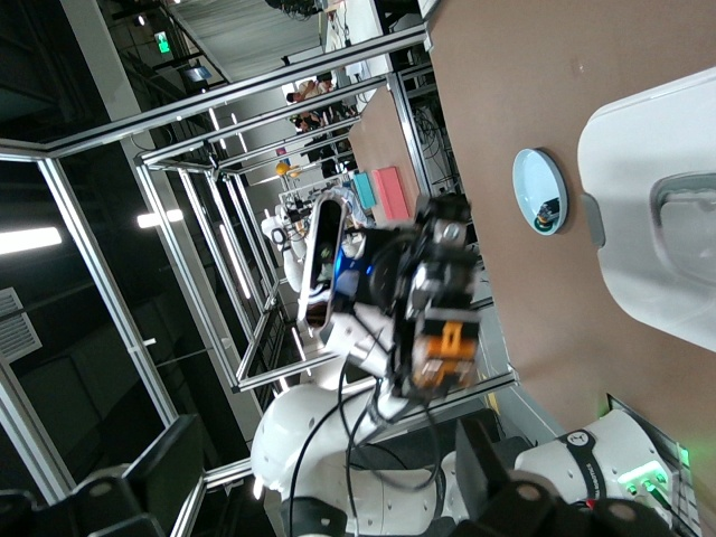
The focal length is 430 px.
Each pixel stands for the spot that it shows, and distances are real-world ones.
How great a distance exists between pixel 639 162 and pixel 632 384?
575mm

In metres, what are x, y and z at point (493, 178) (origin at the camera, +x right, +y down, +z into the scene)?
(0.346, -0.239, 1.124)

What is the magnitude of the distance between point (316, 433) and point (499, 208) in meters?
0.823

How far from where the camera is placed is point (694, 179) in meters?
0.334

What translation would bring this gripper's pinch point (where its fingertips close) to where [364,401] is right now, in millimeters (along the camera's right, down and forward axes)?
(15, 97, 356)

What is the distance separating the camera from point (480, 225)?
4.394 feet

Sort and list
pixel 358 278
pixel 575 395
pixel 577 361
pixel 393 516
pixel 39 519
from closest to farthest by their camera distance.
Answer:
pixel 39 519, pixel 358 278, pixel 393 516, pixel 577 361, pixel 575 395

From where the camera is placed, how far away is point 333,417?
0.563 metres

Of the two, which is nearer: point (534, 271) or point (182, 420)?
point (182, 420)

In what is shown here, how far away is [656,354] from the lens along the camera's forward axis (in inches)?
27.65

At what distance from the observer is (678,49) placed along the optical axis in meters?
0.489

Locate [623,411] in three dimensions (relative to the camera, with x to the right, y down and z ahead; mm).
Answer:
(526, 282, 858)

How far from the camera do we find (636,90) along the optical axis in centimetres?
56.5

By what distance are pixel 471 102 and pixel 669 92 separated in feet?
2.714

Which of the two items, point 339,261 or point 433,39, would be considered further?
point 433,39

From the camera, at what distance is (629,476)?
76.9 cm

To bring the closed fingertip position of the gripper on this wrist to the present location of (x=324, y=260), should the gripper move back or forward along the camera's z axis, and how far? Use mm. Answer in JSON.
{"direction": "forward", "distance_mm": 231}

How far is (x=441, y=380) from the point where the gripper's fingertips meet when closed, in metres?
0.195

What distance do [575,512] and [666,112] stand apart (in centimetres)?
35.3

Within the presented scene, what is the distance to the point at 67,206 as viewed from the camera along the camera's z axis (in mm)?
1274

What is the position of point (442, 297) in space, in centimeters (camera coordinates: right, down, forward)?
(6.1, 2.0, 32.5)

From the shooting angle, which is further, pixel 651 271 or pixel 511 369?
pixel 511 369

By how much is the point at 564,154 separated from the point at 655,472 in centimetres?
59.2

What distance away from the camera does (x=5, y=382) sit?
2.820ft

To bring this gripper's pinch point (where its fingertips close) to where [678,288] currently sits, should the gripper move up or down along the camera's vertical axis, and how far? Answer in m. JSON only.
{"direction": "up", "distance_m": 0.044}

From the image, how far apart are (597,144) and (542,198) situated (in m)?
0.481

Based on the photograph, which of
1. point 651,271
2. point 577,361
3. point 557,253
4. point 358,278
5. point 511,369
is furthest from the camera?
point 511,369
